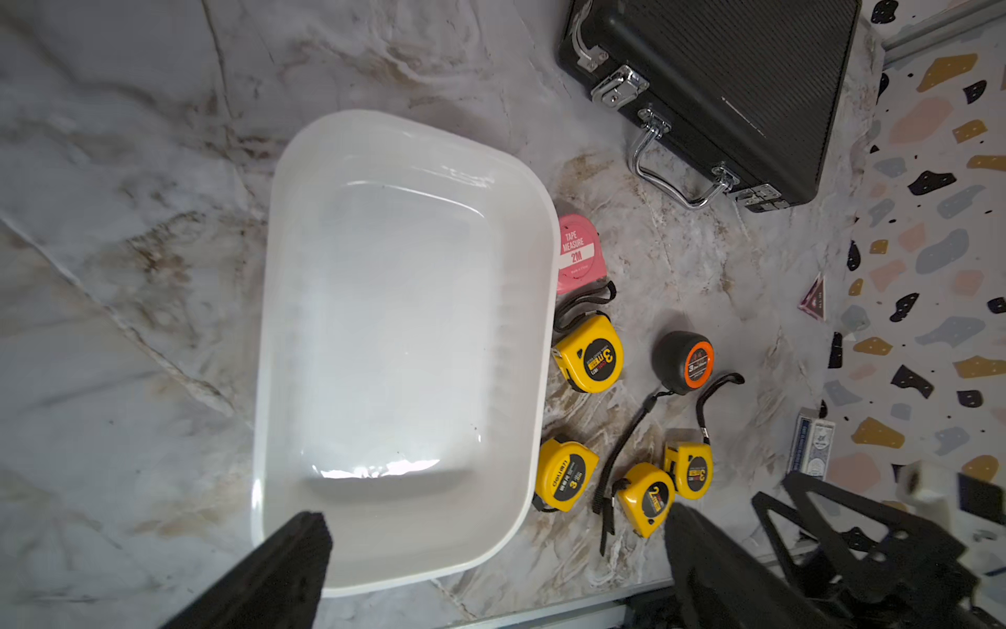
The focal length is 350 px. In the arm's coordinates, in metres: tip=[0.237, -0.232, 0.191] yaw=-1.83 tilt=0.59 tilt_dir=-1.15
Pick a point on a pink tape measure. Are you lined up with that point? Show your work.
Pink tape measure: at (581, 258)
Spot straight below the gripper: (383, 377)
Error right in the image ~ 0.160 m
Error up in the image ~ 0.081 m
Image right, in the arm's axes = (cos(yaw), sin(yaw)) = (cos(-1.83), sin(-1.83)) = (-0.256, -0.967)
Image up, in the arm's axes = (-sin(yaw), cos(yaw)) = (0.967, -0.256)
Move = error right * image right + error up * image up = 0.160 * (-0.256, -0.967) + 0.081 * (0.967, -0.256) = (0.037, -0.175) m
Target = tip + move = (0.237, -0.232) + (0.037, -0.175) = (0.274, -0.407) m
Distance to move = sqrt(0.037**2 + (-0.175)**2) = 0.179 m
Lined up (within 0.02 m)? 0.179 >= 0.02, so no
